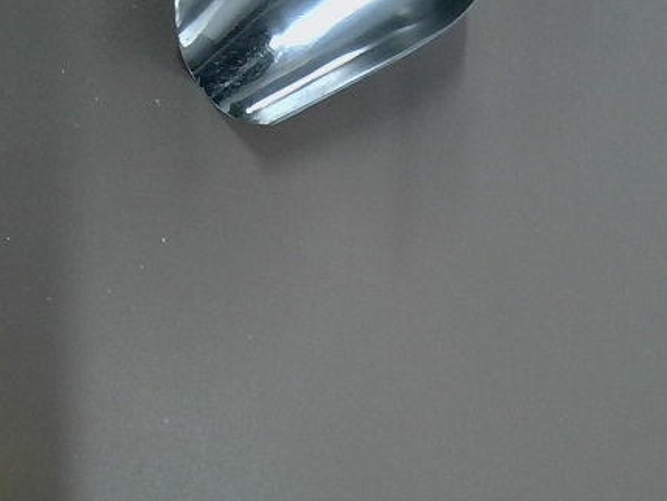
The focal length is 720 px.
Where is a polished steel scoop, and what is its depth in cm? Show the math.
Position in the image: (329, 14)
Edge pixels: (174, 31), (445, 31)
Apparent span = 445 - 174 = 271 px
Real span ≈ 11.7 cm
Distance from the camera = focal length · real span / apparent span = 720 · 11.7 / 271 = 31.1 cm
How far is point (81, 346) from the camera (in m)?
0.339
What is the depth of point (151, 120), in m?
0.330
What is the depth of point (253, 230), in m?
0.339
